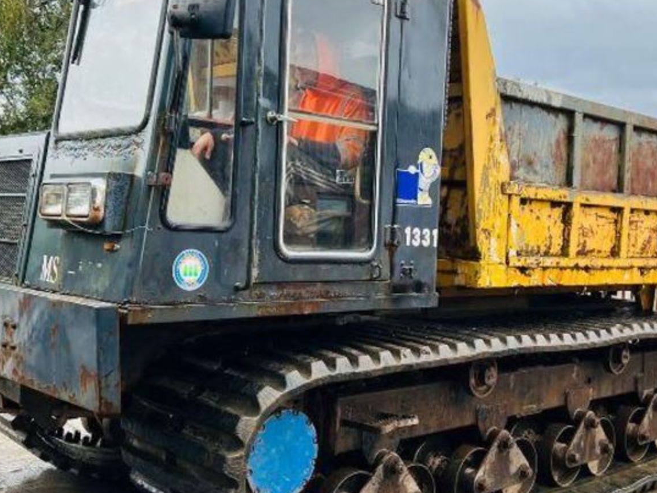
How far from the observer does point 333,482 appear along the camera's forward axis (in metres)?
4.05

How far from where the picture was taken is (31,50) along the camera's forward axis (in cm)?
2556

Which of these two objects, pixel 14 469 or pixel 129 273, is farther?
pixel 14 469

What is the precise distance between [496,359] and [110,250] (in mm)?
2339

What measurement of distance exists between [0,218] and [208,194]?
1262mm

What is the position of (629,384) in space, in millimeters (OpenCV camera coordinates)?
(2043, 936, 5916)

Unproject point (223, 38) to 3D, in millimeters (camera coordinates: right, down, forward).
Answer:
(-378, -751, 3113)

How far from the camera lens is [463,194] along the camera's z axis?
4.59 metres

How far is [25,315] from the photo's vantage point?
3.47 meters

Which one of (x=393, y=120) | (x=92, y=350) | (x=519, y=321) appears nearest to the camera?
(x=92, y=350)

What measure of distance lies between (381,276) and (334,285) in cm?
29

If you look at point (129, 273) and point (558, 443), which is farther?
point (558, 443)

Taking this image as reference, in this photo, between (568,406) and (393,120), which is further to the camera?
(568,406)

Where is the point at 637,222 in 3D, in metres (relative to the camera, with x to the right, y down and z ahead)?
(1.99, -0.15, 5.57)

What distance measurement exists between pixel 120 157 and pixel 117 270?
0.45 meters

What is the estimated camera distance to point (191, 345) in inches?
150

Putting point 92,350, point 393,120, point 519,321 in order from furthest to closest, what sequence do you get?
point 519,321 → point 393,120 → point 92,350

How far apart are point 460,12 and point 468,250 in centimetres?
125

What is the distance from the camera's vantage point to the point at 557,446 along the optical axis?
17.3ft

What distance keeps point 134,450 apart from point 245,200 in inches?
46.1

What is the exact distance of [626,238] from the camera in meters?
5.43

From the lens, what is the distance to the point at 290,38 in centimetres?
365

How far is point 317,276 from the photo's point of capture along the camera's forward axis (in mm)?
3744
